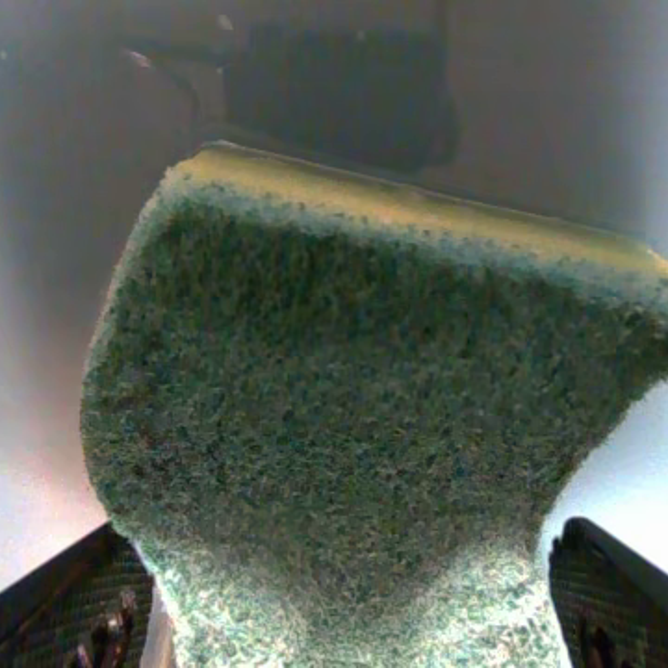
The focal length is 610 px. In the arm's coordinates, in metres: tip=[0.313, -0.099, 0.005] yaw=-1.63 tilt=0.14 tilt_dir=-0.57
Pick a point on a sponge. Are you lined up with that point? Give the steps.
Sponge: pixel (386, 429)
Spot straight below the gripper: (347, 549)
Offset right in the image ≈ 0.003 m
Offset up in the image ≈ 0.028 m
Image right, in the arm's axes = (cos(yaw), sin(yaw)) = (cos(-1.63), sin(-1.63)) = (-0.059, -0.998)
Image up, in the arm's axes = (-sin(yaw), cos(yaw)) = (0.998, -0.059)
Move = offset right · image right + offset up · image up = 0.003 · (-0.059, -0.998) + 0.028 · (0.998, -0.059) = (0.028, -0.005) m
Goal = tip + move = (0.313, -0.099) + (0.028, -0.005) = (0.341, -0.104) m
Distance to move = √(0.028² + (-0.005)²) = 0.028 m
Lined up (within 0.02 m)? 0.028 ≥ 0.02, so no
